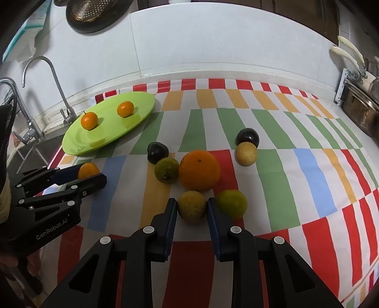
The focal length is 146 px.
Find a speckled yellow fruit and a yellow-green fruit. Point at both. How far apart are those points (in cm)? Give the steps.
Speckled yellow fruit: pixel (192, 206), depth ≈ 11.1 cm
Yellow-green fruit: pixel (232, 203), depth ≈ 11.5 cm
Difference across the image ≈ 3.4 cm
Depth difference = 11.5 - 11.1 = 0.4 cm
Distance = √(difference across the image² + depth difference²) = √(3.4² + 0.4²) = 3.4 cm
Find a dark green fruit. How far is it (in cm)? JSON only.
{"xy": [166, 170], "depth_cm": 14.3}
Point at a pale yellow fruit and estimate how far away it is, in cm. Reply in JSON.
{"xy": [246, 153], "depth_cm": 15.2}
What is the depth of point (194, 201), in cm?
11.3
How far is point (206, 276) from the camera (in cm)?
9.3
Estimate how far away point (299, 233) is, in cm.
10.3
